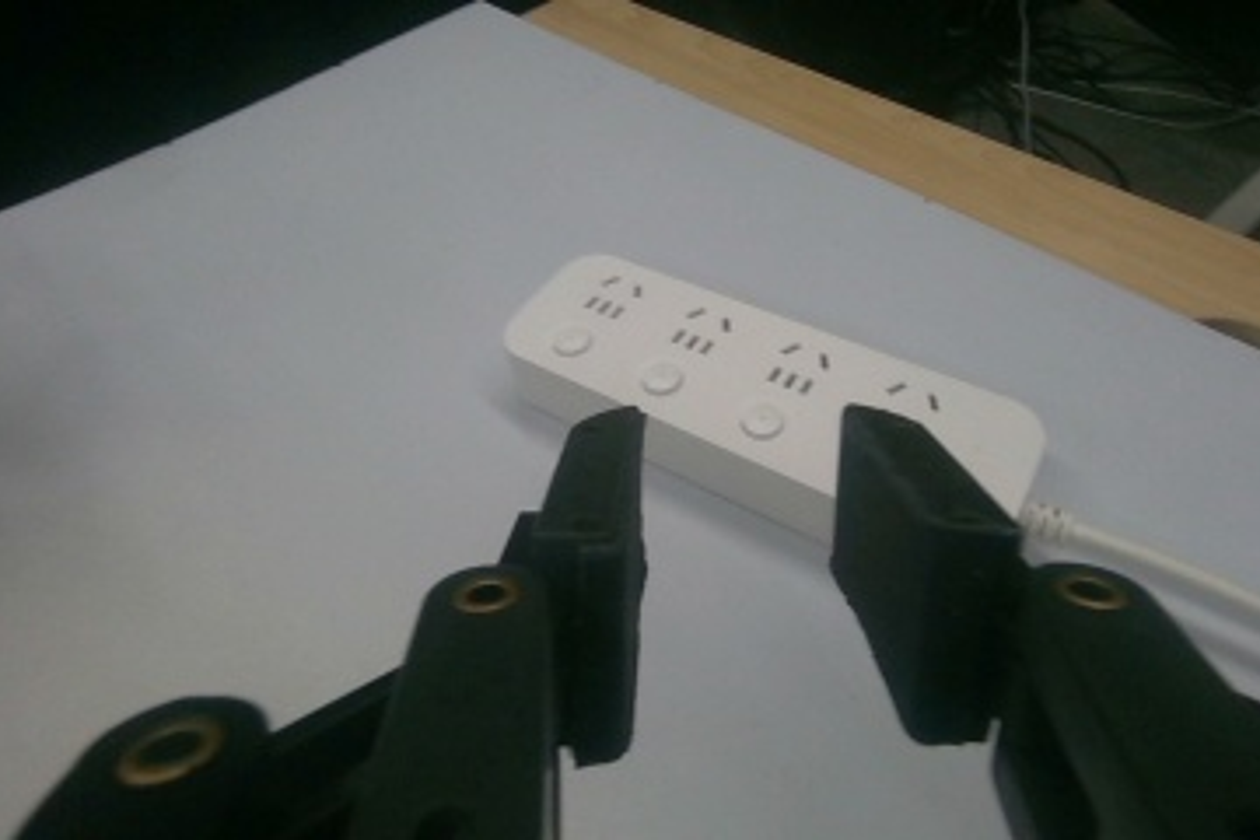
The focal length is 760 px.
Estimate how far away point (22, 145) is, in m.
0.454
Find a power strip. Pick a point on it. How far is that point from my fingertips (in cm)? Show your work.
Where the fingertips would meet: at (716, 478), depth ≈ 11.2 cm
Power strip: at (743, 379), depth ≈ 27.6 cm
Ahead = object depth − fingertip depth = 27.6 − 11.2 = 16.4 cm
Right of the fingertips ≈ 2.3 cm
Down from the fingertips ≈ -2.4 cm
Total distance = √(ahead² + right² + down²) = √(16.4² + 2.3² + (-2.4)²) = 16.7 cm
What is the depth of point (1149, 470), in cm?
27.5
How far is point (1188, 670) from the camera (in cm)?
6.0
